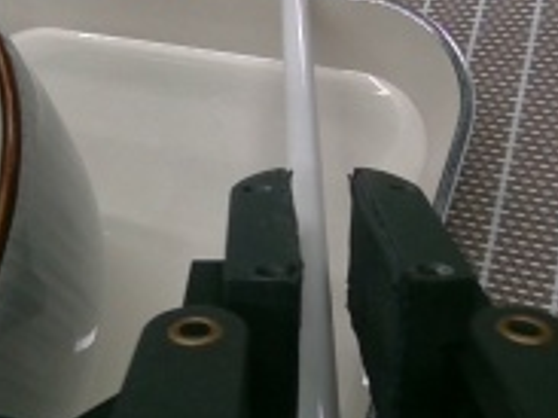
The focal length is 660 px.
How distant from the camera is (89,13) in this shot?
17.6 cm

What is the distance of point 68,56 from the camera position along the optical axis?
0.180 meters

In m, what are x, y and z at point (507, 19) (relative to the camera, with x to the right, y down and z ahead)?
(0.053, -0.044, 0.154)

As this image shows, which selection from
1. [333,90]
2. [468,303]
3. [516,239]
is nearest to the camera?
[468,303]

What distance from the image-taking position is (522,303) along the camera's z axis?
0.123m

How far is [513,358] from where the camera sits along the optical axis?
0.066m

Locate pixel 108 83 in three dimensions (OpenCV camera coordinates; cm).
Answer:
(-4.5, -3.3, 17.2)

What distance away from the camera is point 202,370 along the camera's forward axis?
0.065 meters

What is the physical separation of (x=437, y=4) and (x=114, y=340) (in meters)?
0.108

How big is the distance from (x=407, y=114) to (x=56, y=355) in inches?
3.61

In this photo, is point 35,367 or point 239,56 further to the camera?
point 239,56

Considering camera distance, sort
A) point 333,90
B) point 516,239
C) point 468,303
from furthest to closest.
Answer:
point 333,90 → point 516,239 → point 468,303

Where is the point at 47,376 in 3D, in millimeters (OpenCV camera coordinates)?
(-29, 21, 82)

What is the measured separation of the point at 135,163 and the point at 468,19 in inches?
3.39

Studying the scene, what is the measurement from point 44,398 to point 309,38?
0.100 m

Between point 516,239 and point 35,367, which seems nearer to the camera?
point 35,367

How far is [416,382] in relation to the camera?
3.01 inches

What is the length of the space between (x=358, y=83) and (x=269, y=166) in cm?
2.8

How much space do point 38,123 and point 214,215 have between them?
0.065m

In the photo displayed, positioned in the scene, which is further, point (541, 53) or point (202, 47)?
point (202, 47)

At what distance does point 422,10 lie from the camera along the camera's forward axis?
161 millimetres

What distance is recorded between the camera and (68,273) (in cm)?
8.9

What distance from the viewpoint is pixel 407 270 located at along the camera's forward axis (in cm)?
7.6
